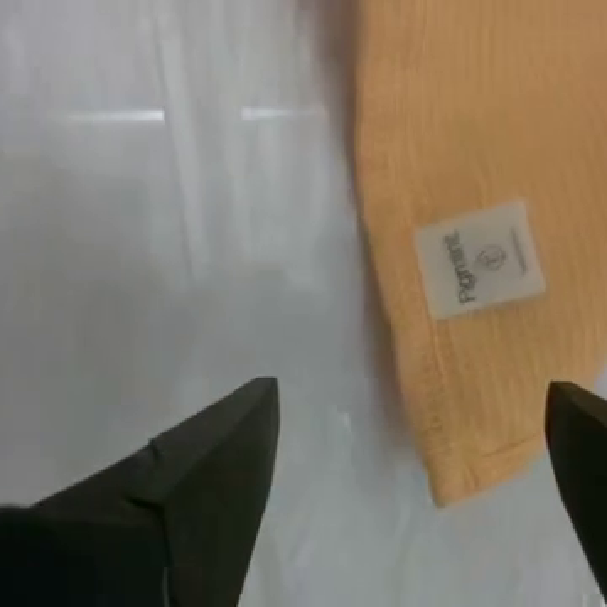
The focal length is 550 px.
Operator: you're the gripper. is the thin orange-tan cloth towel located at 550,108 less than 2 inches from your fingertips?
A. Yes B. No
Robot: B.
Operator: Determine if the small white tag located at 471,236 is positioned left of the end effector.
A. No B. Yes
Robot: A.
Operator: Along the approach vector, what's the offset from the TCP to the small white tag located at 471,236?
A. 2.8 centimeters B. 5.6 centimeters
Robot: B.
